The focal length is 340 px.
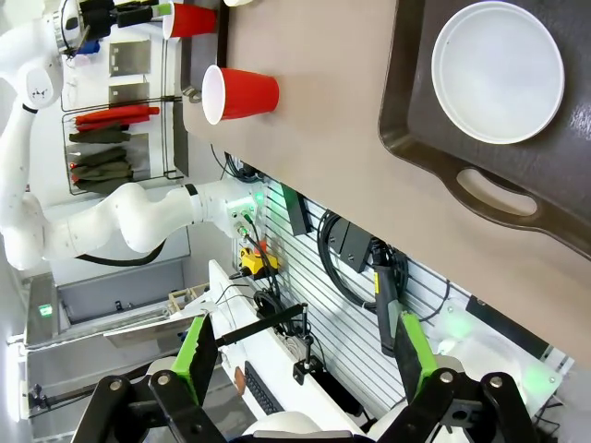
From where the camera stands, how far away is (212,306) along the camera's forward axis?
42.36 inches

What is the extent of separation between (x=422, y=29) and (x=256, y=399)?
4.295 feet

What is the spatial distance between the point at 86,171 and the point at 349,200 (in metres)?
3.94

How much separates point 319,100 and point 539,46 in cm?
31.6

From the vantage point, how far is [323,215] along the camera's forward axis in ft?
2.35

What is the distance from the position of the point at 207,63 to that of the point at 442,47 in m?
0.64

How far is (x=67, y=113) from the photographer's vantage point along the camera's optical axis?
3112 mm

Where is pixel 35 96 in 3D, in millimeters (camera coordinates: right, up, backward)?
(-468, 235, -427)

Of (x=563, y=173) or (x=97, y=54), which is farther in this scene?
(x=97, y=54)

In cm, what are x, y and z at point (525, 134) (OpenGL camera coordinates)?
(16.3, 6.9, -19.7)

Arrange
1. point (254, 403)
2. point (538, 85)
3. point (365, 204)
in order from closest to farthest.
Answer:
point (538, 85) → point (365, 204) → point (254, 403)

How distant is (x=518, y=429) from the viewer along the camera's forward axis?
6.4cm

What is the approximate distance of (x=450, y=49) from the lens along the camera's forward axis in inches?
9.18

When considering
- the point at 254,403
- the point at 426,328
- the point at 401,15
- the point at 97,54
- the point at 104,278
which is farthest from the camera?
the point at 104,278

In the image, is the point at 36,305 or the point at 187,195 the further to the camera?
the point at 36,305

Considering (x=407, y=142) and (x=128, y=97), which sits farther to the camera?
(x=128, y=97)

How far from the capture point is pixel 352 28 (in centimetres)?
36.7

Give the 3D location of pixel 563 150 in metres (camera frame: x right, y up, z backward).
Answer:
(0.216, 0.064, -0.209)

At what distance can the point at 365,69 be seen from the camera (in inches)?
14.58

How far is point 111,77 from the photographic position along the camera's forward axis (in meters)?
3.31

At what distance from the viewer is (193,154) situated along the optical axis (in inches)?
151.12

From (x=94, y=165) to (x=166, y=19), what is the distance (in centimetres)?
355.6

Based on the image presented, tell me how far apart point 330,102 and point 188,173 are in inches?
156.50
